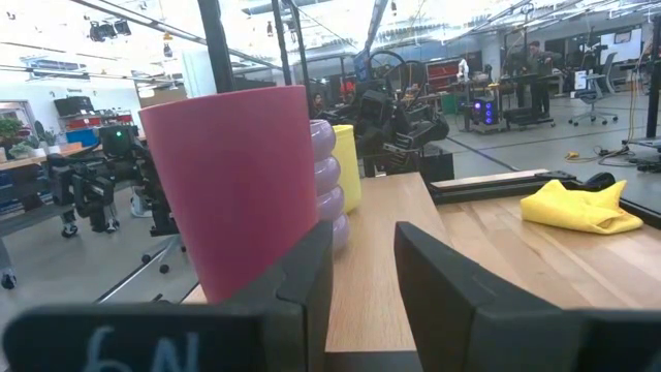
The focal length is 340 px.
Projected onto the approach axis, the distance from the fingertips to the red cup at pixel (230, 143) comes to 4.8 cm.
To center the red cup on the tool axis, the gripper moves 5.2 cm left and 2.2 cm up.
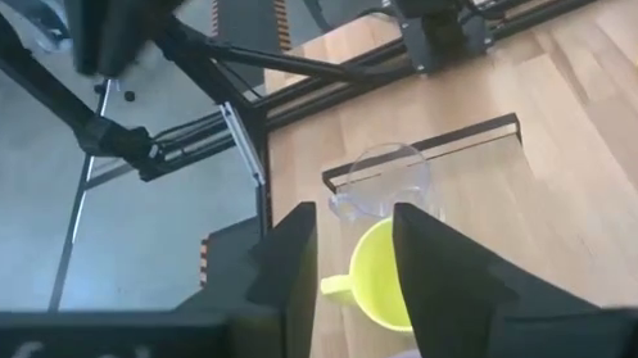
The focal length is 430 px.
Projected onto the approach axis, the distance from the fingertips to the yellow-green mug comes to 17.6 cm.
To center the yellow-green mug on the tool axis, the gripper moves 2.8 cm right and 15.5 cm down.
